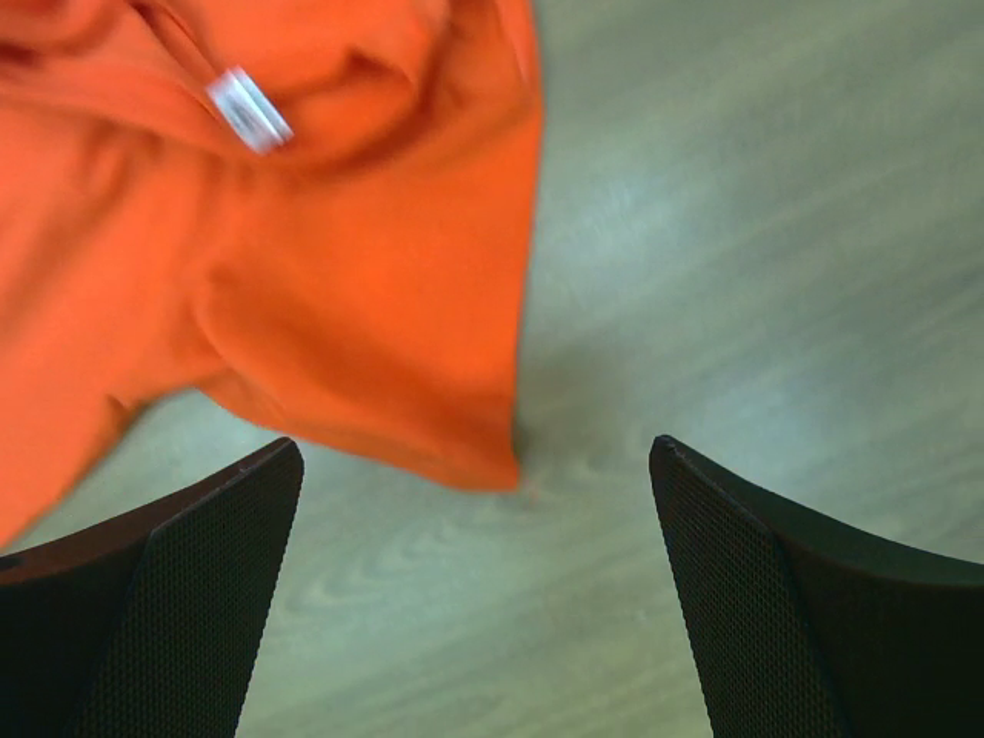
Question: Would a gripper entering from the right border of the photo reach the orange cloth at pixel (340, 308) sooner than one entering from the left border?
Answer: no

Question: Measured horizontally, which side edge of the photo is a shorter distance from the orange cloth at pixel (340, 308): left or right?
Answer: left

